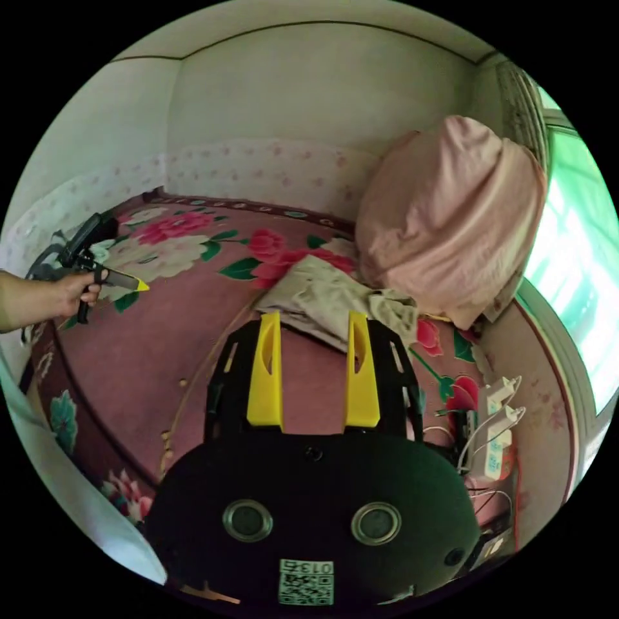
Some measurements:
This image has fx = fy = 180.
From where the picture was taken, the point at [208, 186] is about 1241mm away.
In this image, the depth of the point at [174, 193] is roughly 1325mm.
The distance between the lens and the point at [158, 363] is 281mm.
A straight line from the point at [158, 363] to the point at [316, 151] would be 1418mm long.
The point at [464, 321] has a depth from the camera of 516mm.
As the crow flies, the point at [336, 176] to the point at [464, 321] is 1162mm.
Measured in 3D, the distance from the point at [174, 193] to the point at [208, 186] is 534mm.
